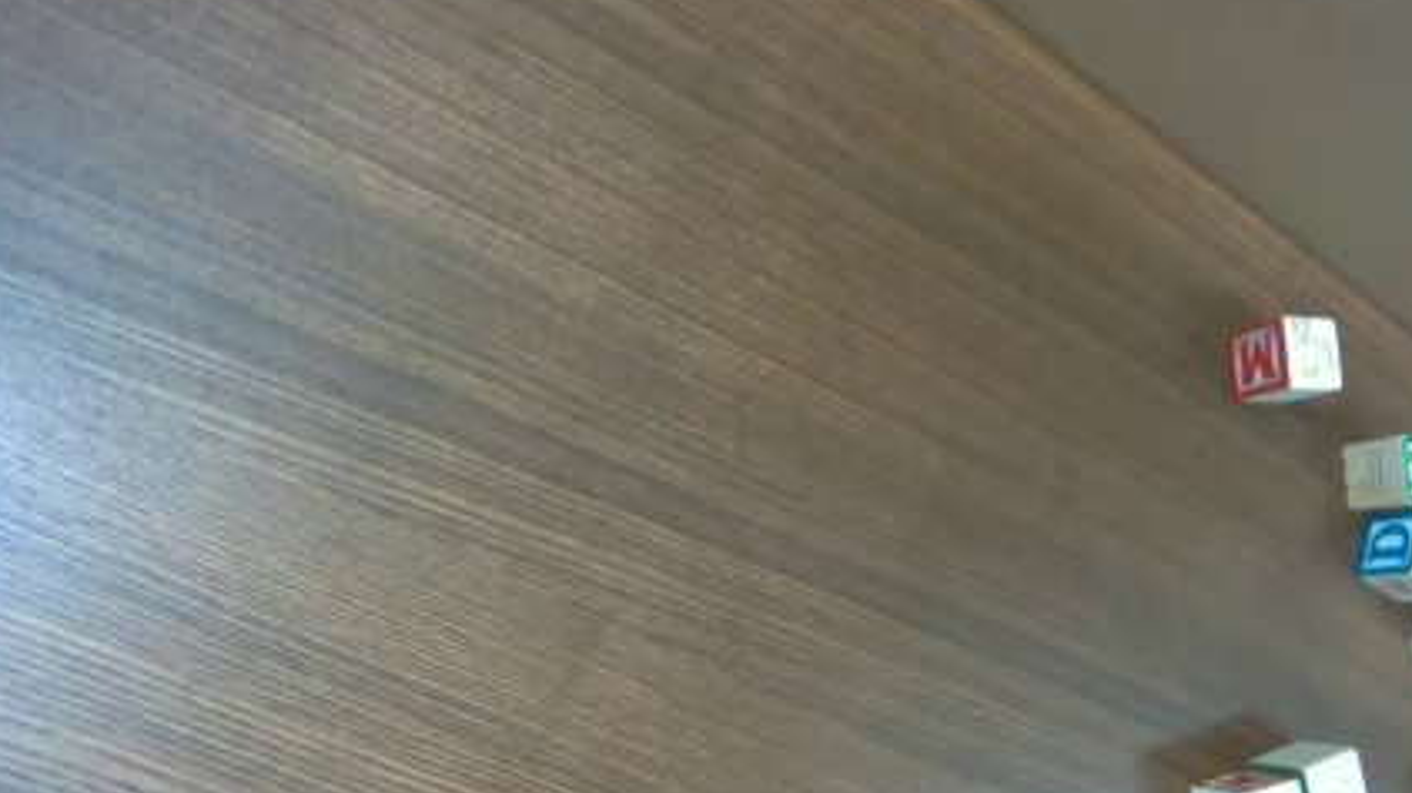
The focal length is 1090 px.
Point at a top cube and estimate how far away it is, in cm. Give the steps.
Location: (1286, 353)
Edge pixels: (1286, 316), (1286, 399)
Size in the image = 399 − 316 = 83 px
Physical size ≈ 3.4 cm
Distance = focal length × physical size ÷ size in the image = 1090 × 3.4 ÷ 83 = 44.7 cm
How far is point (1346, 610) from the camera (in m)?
0.479
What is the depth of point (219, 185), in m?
0.308
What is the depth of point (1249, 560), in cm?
45.8
